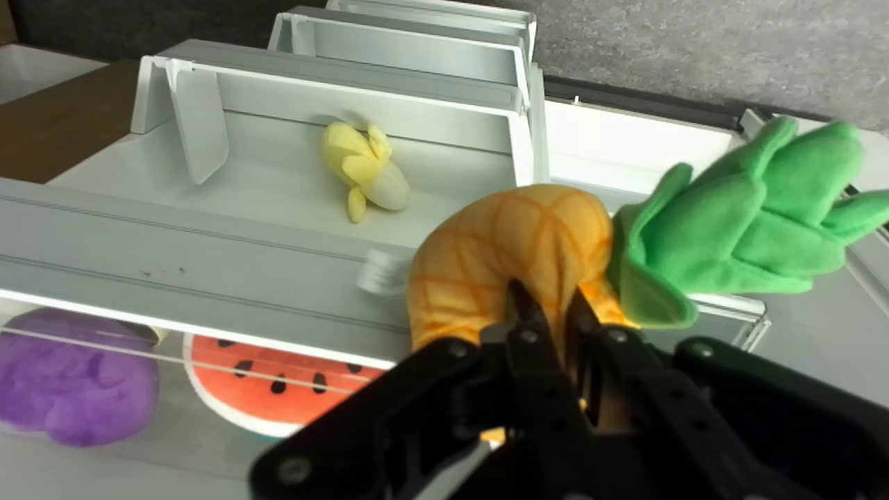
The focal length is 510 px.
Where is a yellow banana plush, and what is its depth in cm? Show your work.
Position in the image: (356, 153)
Endpoints: (345, 123), (381, 207)
Span in pixels = √((381 - 345)² + (207 - 123)²) = 91 px
Actual span ≈ 10.7 cm
Distance from the camera = focal length · actual span / span in pixels = 510 · 10.7 / 91 = 60.0 cm
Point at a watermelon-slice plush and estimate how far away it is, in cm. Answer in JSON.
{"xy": [269, 387], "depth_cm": 29.1}
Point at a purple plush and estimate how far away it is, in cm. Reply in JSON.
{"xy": [78, 389], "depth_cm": 26.1}
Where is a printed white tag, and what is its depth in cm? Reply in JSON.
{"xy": [387, 268], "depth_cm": 27.9}
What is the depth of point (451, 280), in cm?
17.3
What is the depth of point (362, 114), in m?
0.60
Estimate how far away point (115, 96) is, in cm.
131.8
